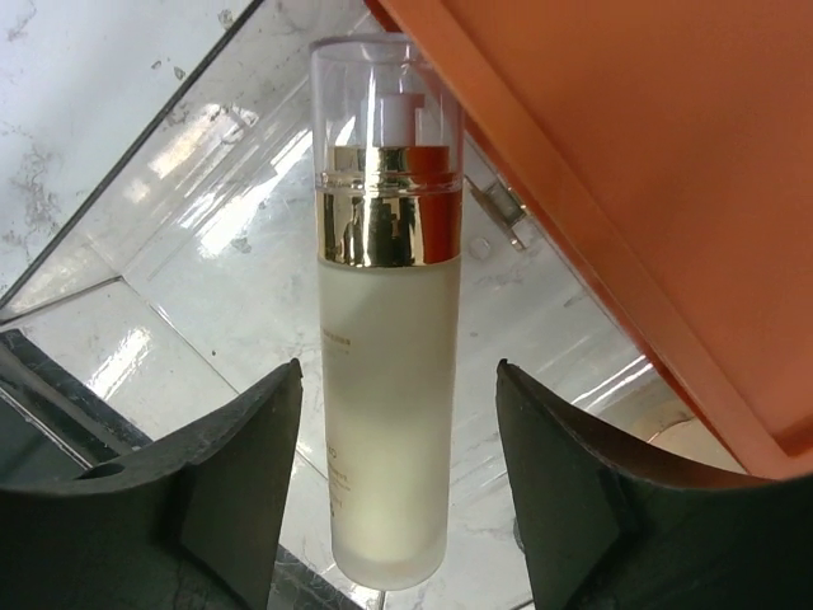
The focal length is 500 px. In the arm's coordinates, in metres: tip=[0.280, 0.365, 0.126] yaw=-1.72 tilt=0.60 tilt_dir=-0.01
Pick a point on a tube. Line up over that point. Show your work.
Tube: at (388, 134)
Going straight down, the gripper lands at: (397, 376)
Error right in the image ≈ -0.001 m
Error up in the image ≈ 0.069 m
Image right, in the arm's axes = (cos(yaw), sin(yaw)) = (cos(-1.72), sin(-1.72)) = (-0.149, -0.989)
Image up, in the arm's axes = (-sin(yaw), cos(yaw)) = (0.989, -0.149)
Move = error right · image right + error up · image up = -0.001 · (-0.149, -0.989) + 0.069 · (0.989, -0.149) = (0.068, -0.009) m
Target = tip + move = (0.280, 0.365) + (0.068, -0.009) = (0.348, 0.356) m
Length of the move = √(0.068² + (-0.009)²) = 0.069 m
Lined up before the move (within 0.02 m)? 0.069 ≥ 0.02, so no
